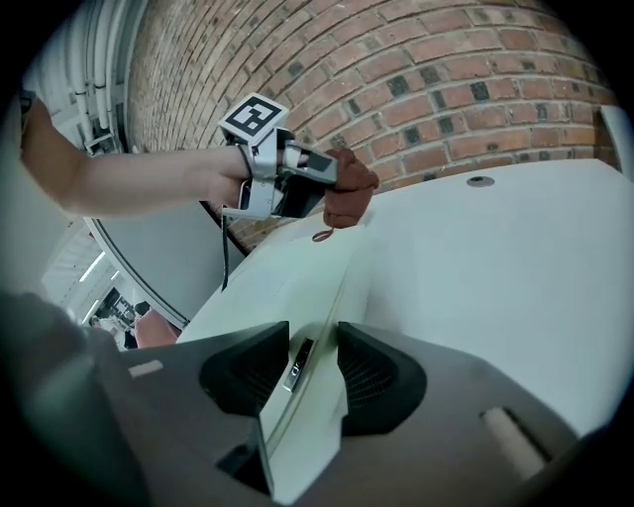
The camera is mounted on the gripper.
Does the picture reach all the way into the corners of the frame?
No, the corners fade to black, as if seen through a round fisheye lens.
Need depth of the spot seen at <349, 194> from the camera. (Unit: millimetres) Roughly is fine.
197 millimeters.
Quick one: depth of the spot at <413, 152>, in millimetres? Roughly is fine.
283 millimeters.
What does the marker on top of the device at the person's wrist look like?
It is a square marker with a blocky black-and-white pattern.
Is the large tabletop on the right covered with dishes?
No, the white tabletop on the right has no dishes on it.
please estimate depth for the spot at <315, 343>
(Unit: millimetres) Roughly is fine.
95 millimeters.
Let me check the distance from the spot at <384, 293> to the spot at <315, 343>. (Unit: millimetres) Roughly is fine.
109 millimeters.
